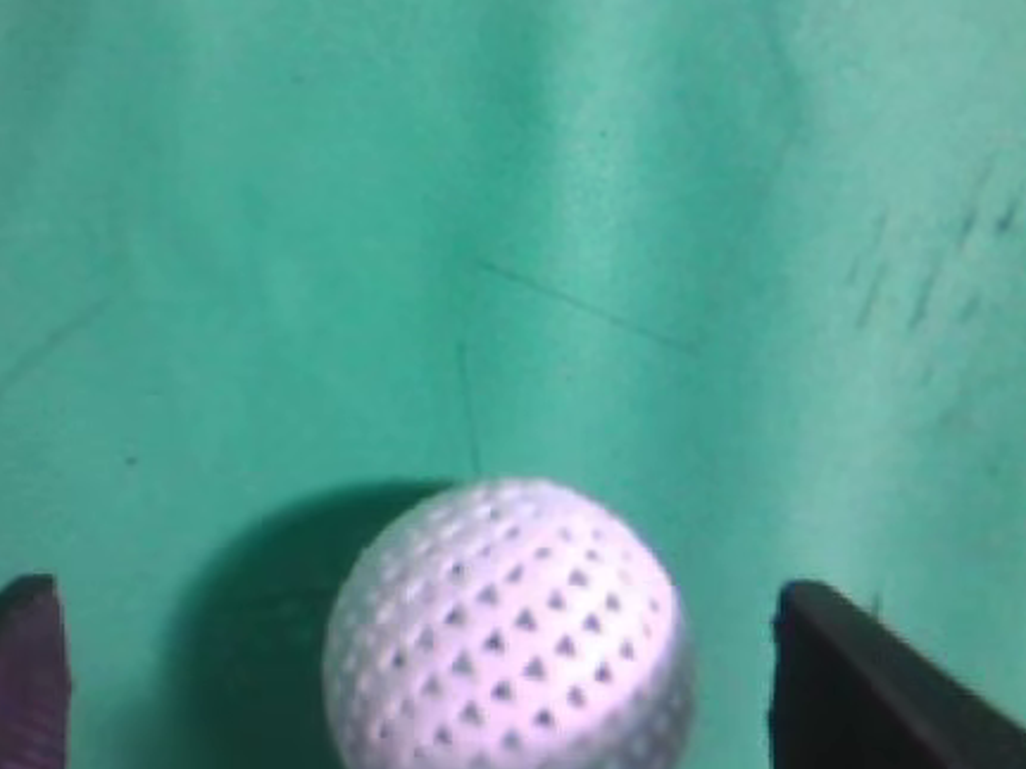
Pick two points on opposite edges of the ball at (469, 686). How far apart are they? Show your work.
Real size ≈ 3.8 cm
Edge pixels: (330, 721), (685, 632)
Size in pixels = √((685 − 330)² + (721 − 632)²) = 366 px
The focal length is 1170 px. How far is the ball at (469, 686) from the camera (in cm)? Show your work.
Distance from the camera = focal length × real size ÷ size in pixels = 1170 × 3.8 ÷ 366 = 12.1 cm
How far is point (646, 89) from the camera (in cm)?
15.1
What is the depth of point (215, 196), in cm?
15.2
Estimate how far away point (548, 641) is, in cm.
11.5
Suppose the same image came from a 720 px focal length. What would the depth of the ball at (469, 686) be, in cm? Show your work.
Distance from the camera = focal length × real size ÷ size in pixels = 720 × 3.8 ÷ 366 = 7.5 cm
